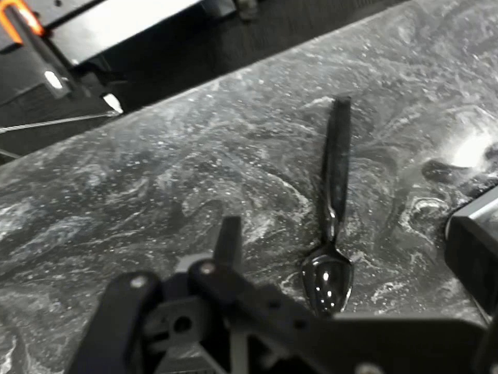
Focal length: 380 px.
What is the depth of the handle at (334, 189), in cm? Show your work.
Real size: about 14.5 cm
Endpoints: (331, 242), (340, 97)
Size in the image = sqrt((340 - 331)^2 + (242 - 97)^2) = 145 px
Distance = focal length * real size / size in the image = 380 * 14.5 / 145 = 38.0 cm
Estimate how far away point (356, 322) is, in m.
0.09
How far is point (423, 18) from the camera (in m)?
0.34
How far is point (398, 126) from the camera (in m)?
0.37
